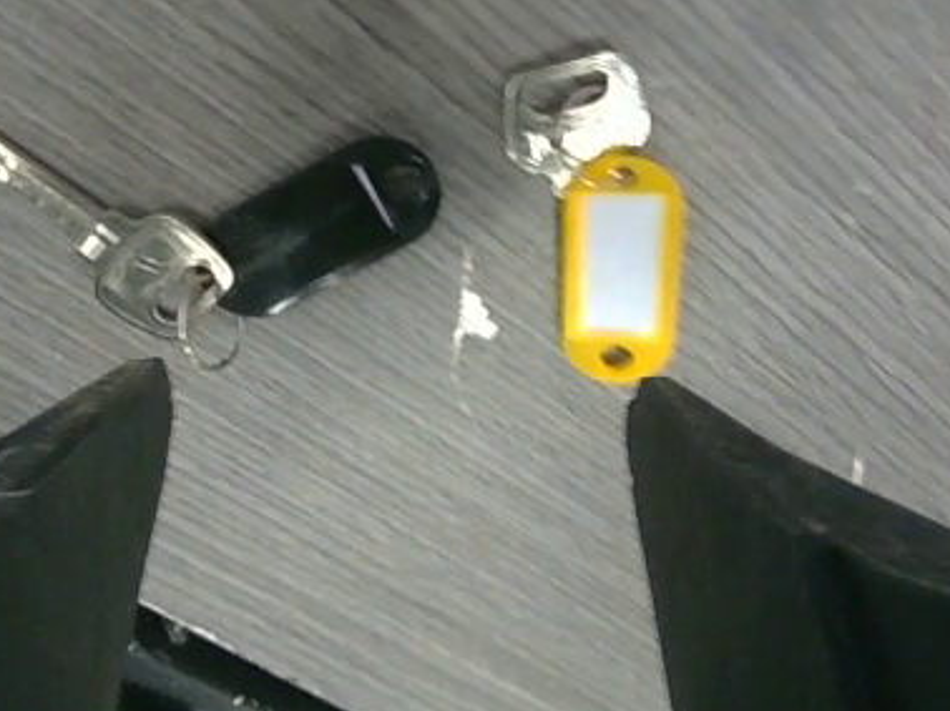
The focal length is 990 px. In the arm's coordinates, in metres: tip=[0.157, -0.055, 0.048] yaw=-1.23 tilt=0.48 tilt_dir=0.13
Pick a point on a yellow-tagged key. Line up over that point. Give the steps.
Yellow-tagged key: pixel (624, 212)
Going straight down, the gripper lands at: (374, 278)
Offset right in the image ≈ 0.045 m
Offset up in the image ≈ 0.015 m
Image right, in the arm's axes = (cos(yaw), sin(yaw)) = (cos(-1.23), sin(-1.23)) = (0.334, -0.942)
Image up, in the arm's axes = (-sin(yaw), cos(yaw)) = (0.942, 0.334)
Move = offset right · image right + offset up · image up = 0.045 · (0.334, -0.942) + 0.015 · (0.942, 0.334) = (0.029, -0.037) m
Target = tip + move = (0.157, -0.055) + (0.029, -0.037) = (0.186, -0.092) m
Distance to move = √(0.029² + (-0.037)²) = 0.047 m
Lined up before the move (within 0.02 m)? 0.047 ≥ 0.02, so no
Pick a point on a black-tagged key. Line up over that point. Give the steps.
Black-tagged key: pixel (363, 202)
Going straight down, the gripper lands at: (374, 278)
Offset right in the image ≈ -0.003 m
Offset up in the image ≈ 0.017 m
Image right, in the arm's axes = (cos(yaw), sin(yaw)) = (cos(-1.23), sin(-1.23)) = (0.334, -0.942)
Image up, in the arm's axes = (-sin(yaw), cos(yaw)) = (0.942, 0.334)
Move = offset right · image right + offset up · image up = -0.003 · (0.334, -0.942) + 0.017 · (0.942, 0.334) = (0.015, 0.009) m
Target = tip + move = (0.157, -0.055) + (0.015, 0.009) = (0.172, -0.046) m
Distance to move = √(0.015² + 0.009²) = 0.017 m
Lined up before the move (within 0.02 m)? 0.017 < 0.02, so yes
